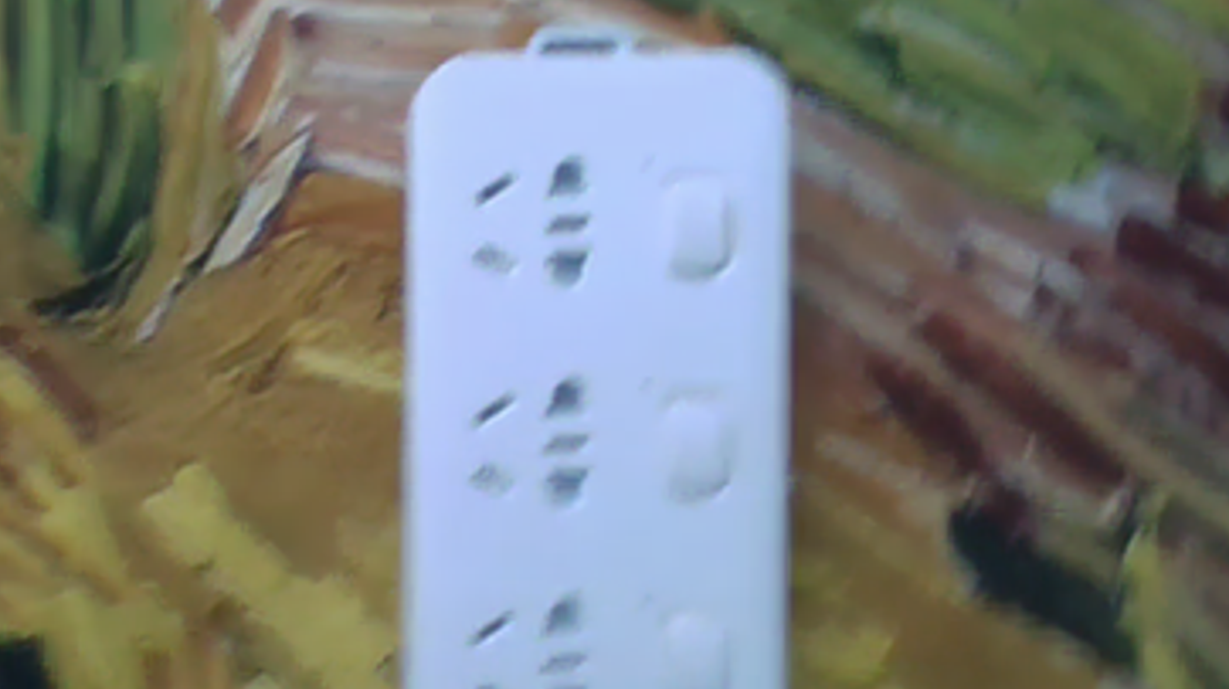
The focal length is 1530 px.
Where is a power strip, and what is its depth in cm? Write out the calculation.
Position in the image: (595, 198)
Edges: (408, 425), (785, 431)
Apparent size = sqrt((785 - 408)^2 + (431 - 425)^2) = 377 px
Actual size ≈ 7.2 cm
Depth = focal length * actual size / apparent size = 1530 * 7.2 / 377 = 29.2 cm
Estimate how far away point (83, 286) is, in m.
0.314
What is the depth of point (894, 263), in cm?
32.4
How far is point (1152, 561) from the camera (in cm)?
33.0
